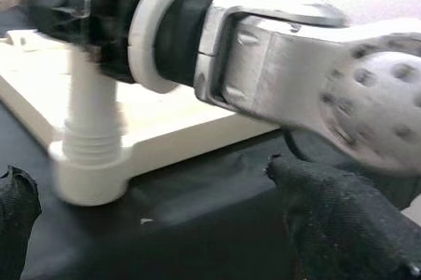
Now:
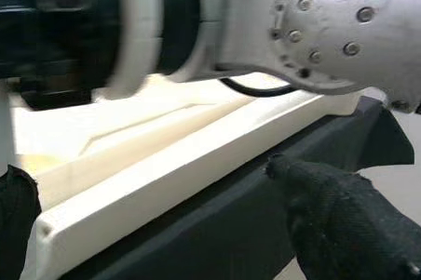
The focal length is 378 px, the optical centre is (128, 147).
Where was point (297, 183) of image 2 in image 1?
on the gripper
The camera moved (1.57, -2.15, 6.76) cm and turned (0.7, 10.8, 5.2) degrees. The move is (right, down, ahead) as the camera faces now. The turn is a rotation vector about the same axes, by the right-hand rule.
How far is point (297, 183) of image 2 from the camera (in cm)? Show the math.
Match in image 1: it moves with the camera, so can't triangulate
Estimated depth ≈ 9.2 cm
